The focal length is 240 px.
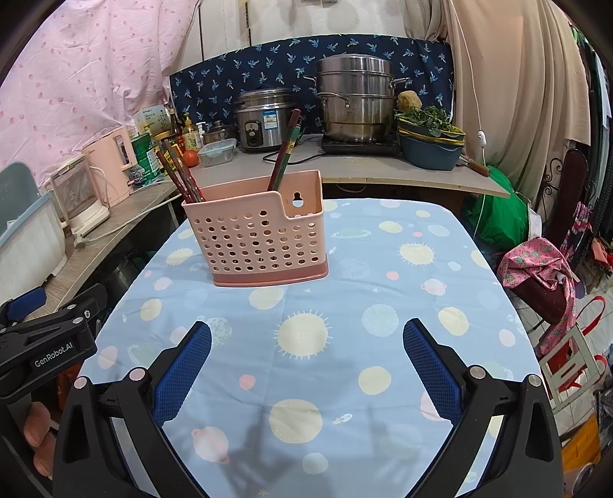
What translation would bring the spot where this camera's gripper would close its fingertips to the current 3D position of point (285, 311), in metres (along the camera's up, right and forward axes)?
(-0.034, -0.031, 0.179)

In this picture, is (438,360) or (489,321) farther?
(489,321)

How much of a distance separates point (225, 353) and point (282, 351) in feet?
0.24

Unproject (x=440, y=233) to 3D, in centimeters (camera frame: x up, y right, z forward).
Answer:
(4.9, 26.6, 42.1)

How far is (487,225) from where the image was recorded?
2.285ft

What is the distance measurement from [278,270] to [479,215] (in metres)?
0.81

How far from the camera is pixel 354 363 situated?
0.24 m

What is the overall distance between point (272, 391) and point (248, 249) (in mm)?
184

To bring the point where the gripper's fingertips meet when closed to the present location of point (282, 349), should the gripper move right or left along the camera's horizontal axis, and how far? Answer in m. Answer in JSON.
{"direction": "left", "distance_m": 0.032}

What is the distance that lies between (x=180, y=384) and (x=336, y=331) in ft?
0.73

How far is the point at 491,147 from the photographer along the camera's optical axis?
79.5 centimetres

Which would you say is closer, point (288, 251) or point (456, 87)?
point (288, 251)

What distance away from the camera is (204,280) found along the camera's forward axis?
0.37m

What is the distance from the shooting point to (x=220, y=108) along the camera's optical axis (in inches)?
39.52

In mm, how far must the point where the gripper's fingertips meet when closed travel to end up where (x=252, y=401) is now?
156

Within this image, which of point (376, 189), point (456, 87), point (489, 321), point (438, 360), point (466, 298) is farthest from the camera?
point (456, 87)

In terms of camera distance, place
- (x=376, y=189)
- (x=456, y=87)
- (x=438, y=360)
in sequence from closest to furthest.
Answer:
(x=438, y=360)
(x=376, y=189)
(x=456, y=87)

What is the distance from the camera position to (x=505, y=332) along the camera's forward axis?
228 millimetres

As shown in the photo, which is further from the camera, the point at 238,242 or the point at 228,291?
the point at 228,291

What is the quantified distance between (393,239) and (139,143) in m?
0.89

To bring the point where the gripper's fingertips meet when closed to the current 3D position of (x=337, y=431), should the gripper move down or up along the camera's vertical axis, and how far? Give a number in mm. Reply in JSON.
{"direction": "down", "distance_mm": 131}

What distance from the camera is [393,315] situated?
0.28m

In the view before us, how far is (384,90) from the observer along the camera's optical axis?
0.61 meters

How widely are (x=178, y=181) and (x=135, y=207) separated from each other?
392 millimetres

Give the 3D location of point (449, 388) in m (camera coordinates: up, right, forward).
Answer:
(-0.045, 0.048, 0.061)

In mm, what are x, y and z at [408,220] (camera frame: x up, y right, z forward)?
(76, 210, 461)

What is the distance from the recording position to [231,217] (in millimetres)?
284
